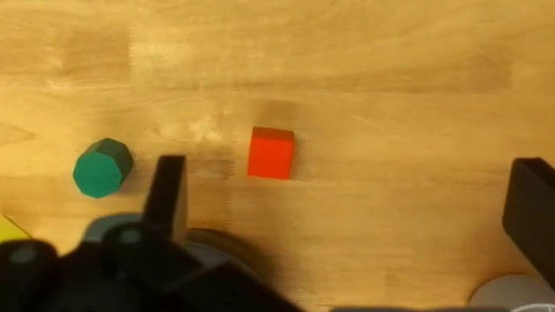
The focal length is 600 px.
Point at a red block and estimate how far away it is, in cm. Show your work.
Pixel: (270, 153)
Edge pixels: (268, 178), (274, 128)
Size in pixels = sqrt((274 - 268)^2 + (178 - 128)^2) = 50 px
Actual size ≈ 3.9 cm
Distance = focal length * actual size / size in pixels = 600 * 3.9 / 50 = 46.8 cm
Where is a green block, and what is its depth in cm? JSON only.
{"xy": [99, 173], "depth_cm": 46.6}
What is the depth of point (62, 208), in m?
0.519
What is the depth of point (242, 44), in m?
0.469
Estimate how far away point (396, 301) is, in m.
0.513
